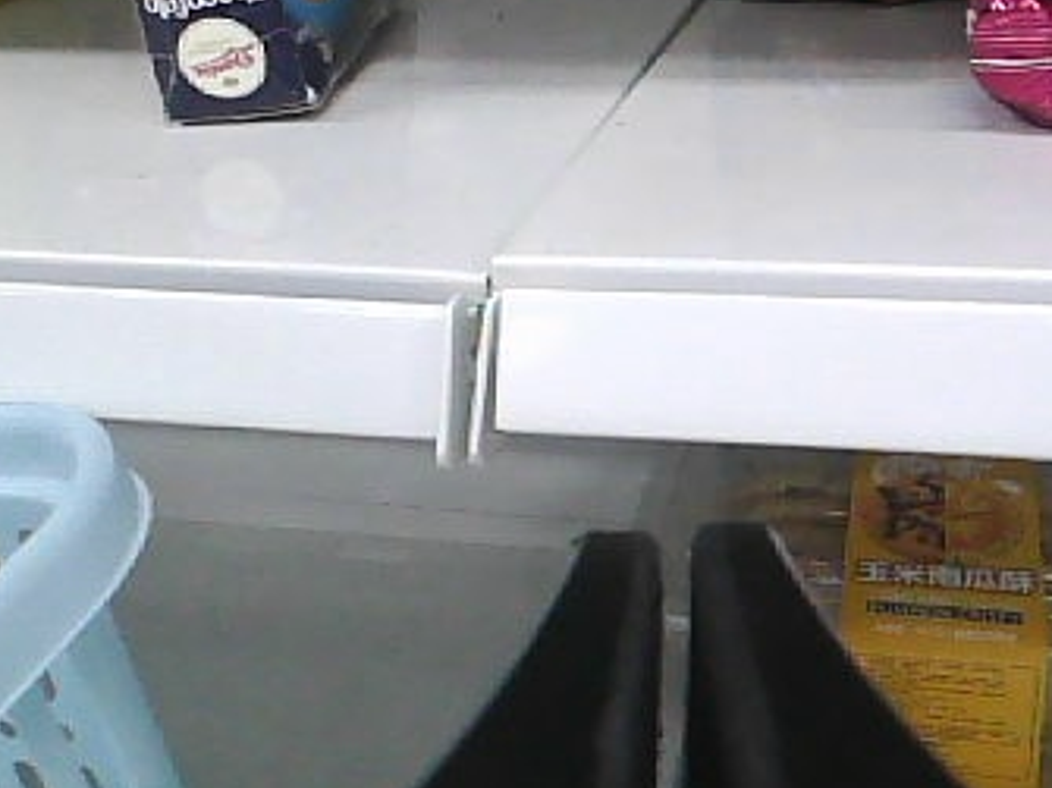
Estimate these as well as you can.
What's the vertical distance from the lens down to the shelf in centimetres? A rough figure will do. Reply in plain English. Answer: The camera is at 12 centimeters.
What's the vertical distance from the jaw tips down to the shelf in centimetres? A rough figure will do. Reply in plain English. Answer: I'd estimate 4 centimeters.
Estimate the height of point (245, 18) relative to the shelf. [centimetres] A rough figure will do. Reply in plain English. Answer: It's 3 centimeters up.
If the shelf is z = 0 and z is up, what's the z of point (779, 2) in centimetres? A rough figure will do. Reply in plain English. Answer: Its height is 0 centimeters.
